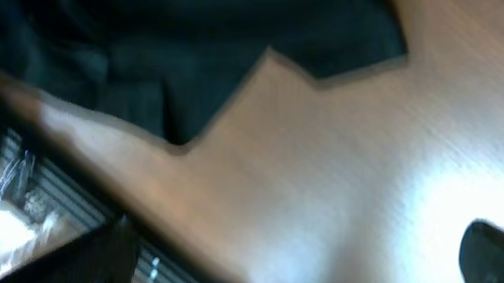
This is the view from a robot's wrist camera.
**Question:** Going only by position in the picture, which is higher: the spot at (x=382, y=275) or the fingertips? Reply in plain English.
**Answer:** The fingertips are higher in the picture.

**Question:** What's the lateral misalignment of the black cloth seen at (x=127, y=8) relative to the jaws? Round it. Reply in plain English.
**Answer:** The off-center distance of the black cloth from the gripper centerline is 11 cm left.

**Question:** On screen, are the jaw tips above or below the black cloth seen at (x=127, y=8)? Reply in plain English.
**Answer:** In the photo, the jaw tips are below the black cloth seen at (x=127, y=8).

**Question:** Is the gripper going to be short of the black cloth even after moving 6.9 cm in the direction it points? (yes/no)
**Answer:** Yes

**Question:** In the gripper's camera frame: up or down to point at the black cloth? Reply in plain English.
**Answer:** Seen from the hand camera, aiming at the black cloth calls for a shift up.

